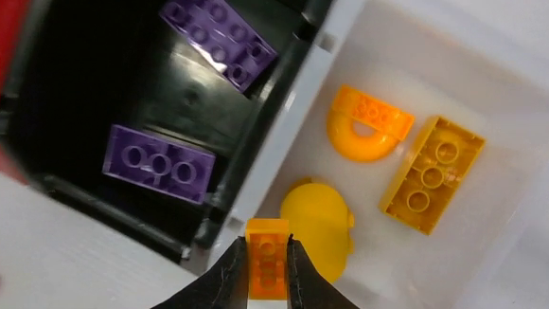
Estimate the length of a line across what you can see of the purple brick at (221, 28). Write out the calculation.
Physical size ≈ 3.0 cm
Opposite edges: (200, 51), (236, 13)
Size in the image = sqrt((236 - 200)^2 + (51 - 13)^2) = 52 px
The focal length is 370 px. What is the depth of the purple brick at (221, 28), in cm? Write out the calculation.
Depth = focal length * physical size / size in the image = 370 * 3.0 / 52 = 21.3 cm
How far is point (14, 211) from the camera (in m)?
0.264
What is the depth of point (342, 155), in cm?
23.9
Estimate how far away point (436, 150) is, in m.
0.212
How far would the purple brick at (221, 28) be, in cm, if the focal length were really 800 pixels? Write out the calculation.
Depth = focal length * physical size / size in the image = 800 * 3.0 / 52 = 46.2 cm
